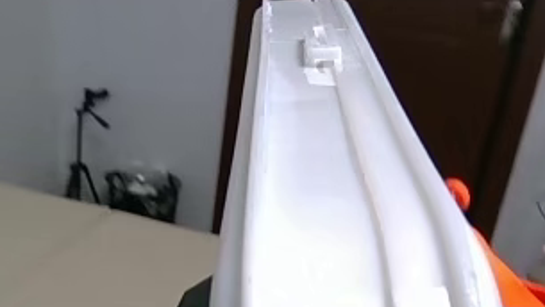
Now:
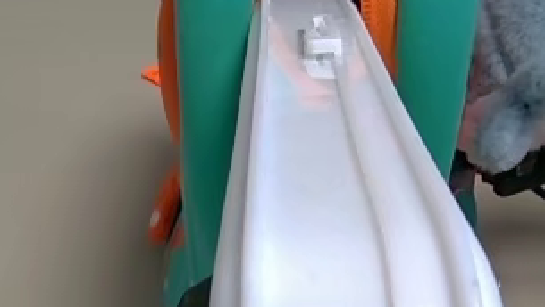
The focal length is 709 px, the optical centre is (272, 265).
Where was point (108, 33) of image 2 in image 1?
out of view
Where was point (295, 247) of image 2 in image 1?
moved
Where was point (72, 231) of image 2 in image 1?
out of view
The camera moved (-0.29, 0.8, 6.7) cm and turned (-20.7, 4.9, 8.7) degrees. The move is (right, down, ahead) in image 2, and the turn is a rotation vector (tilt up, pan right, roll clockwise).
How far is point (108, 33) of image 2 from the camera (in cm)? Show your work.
Match in image 1: out of view, so can't triangulate
Depth ≈ 59.2 cm
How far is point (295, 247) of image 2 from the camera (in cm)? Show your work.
Match in image 1: it moved, so can't triangulate
Depth ≈ 8.4 cm
